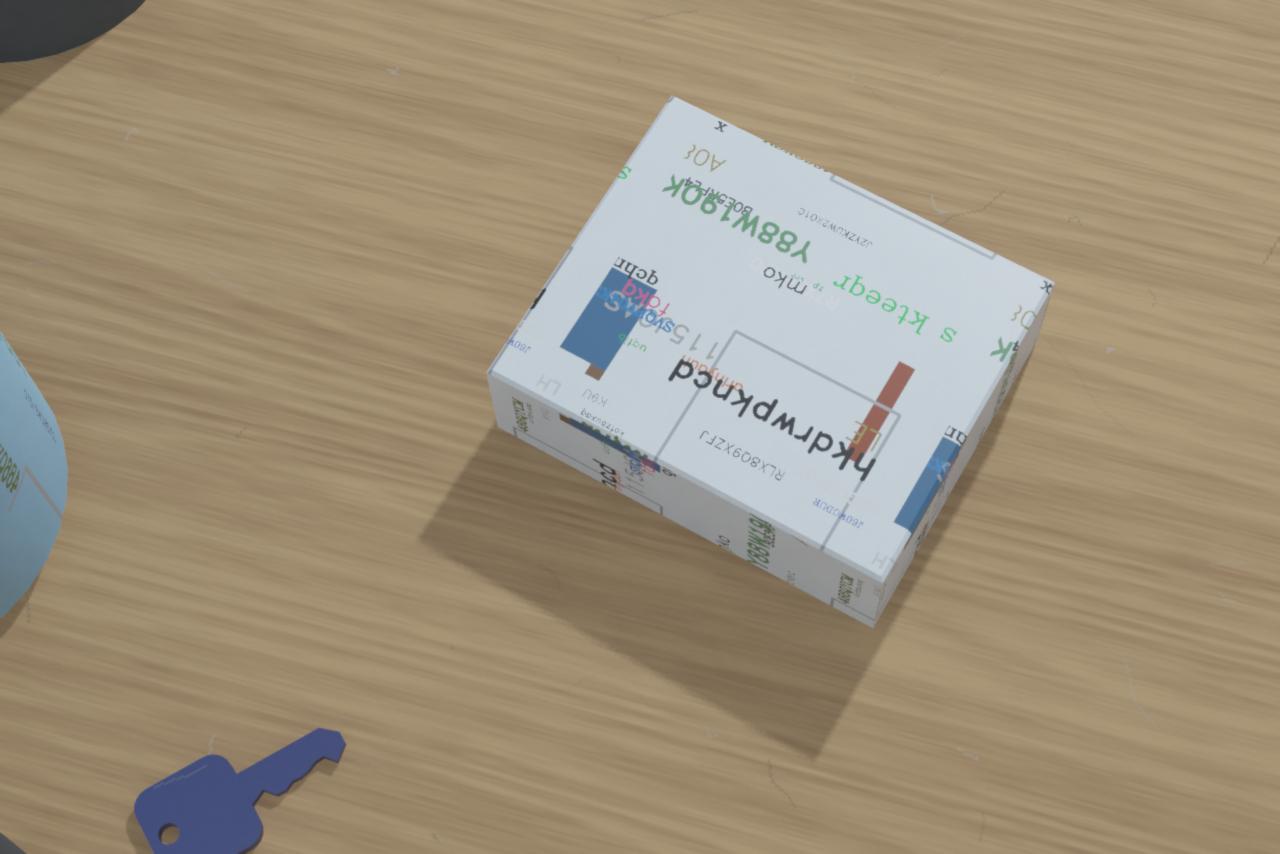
Point (545, 327) from the box at (769, 357), distance? Tell me briefly.
approx 4.3 centimetres
Find the distance between the key at (227, 797) and the camera. Tell me briefly.
42.5 centimetres from the camera.
What is the distance between the camera and the box at (769, 357)? Tell me briefly.
Close to 43.1 centimetres.
Along the viewing direction, how far away is point (650, 845)? Tell me briefly.
42.2 centimetres from the camera.
Work out how far point (545, 327) is from the camera's viewpoint. Tell me briefly.
The camera is 43.4 centimetres from point (545, 327).
Any idea how far point (650, 845) is from the key at (227, 797)? Tell me briefly.
8.0 centimetres or so.
Guess how far point (777, 774) is from the lens. Tell me briefly.
Around 42.7 centimetres.
